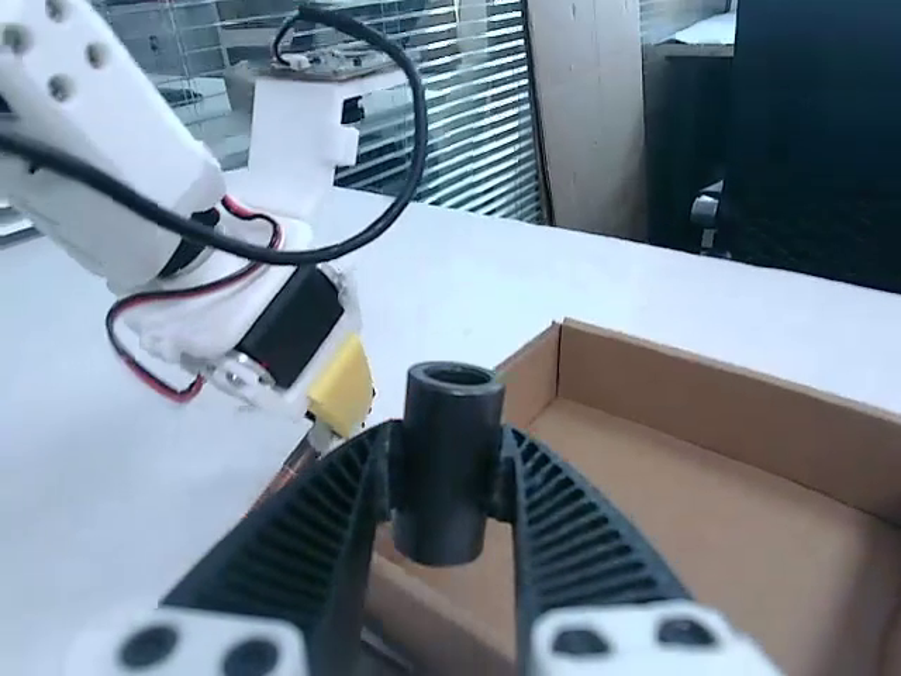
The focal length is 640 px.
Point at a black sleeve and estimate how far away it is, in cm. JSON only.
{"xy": [454, 409], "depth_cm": 11.5}
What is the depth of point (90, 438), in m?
0.35
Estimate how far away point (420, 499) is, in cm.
12.2
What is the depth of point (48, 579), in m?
0.27
